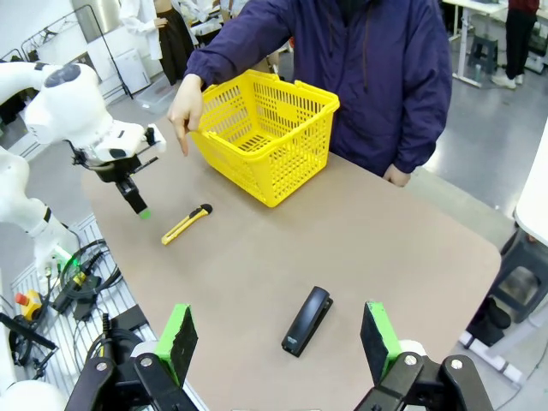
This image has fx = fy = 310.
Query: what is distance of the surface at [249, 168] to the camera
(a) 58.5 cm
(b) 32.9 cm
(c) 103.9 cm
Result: a
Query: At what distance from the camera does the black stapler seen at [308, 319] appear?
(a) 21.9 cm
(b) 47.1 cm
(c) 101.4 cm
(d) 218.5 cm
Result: b
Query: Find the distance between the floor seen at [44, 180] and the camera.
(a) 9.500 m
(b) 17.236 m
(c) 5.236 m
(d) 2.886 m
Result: d
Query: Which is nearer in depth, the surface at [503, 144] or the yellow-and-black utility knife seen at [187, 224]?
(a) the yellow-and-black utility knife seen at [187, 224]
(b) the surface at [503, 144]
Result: a
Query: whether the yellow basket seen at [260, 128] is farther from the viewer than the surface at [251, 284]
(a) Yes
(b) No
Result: a
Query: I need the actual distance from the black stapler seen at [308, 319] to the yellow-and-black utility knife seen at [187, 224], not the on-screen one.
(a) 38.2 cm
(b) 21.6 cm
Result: a
